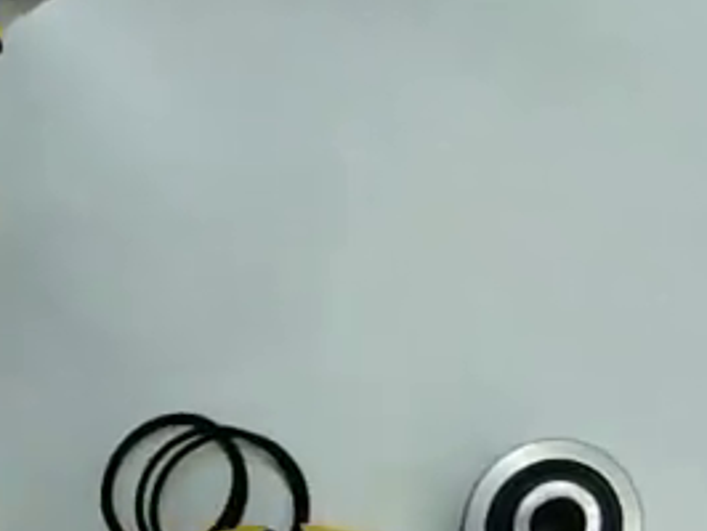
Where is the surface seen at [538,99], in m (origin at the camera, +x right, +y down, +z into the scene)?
(0.078, -0.068, 0.219)

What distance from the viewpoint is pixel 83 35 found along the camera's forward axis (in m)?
0.345

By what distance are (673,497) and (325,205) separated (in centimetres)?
14.7

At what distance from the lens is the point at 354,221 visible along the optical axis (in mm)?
193

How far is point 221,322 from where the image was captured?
0.175 metres

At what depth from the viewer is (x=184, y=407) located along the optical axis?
15.8 centimetres

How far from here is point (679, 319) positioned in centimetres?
15.0

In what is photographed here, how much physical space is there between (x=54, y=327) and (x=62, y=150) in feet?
0.380

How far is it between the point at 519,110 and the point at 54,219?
0.668 feet

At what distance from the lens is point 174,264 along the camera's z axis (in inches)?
7.63

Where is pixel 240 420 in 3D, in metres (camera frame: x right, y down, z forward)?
(-0.031, 0.044, 0.153)

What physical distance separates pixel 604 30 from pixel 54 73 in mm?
331

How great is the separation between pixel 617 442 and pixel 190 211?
0.168m

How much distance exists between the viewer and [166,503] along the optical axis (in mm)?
140

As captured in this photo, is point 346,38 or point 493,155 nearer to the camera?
point 493,155

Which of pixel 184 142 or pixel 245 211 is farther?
pixel 184 142

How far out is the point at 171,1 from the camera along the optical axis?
34.7 cm

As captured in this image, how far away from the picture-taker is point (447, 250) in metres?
0.179

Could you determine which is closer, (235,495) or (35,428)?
(235,495)

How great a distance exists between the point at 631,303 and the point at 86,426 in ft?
0.565

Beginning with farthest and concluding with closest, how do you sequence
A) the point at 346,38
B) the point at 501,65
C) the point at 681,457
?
the point at 346,38 → the point at 501,65 → the point at 681,457

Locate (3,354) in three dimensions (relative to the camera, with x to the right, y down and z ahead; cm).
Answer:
(-13.0, 3.5, 18.0)

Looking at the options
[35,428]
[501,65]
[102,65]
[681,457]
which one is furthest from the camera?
[102,65]
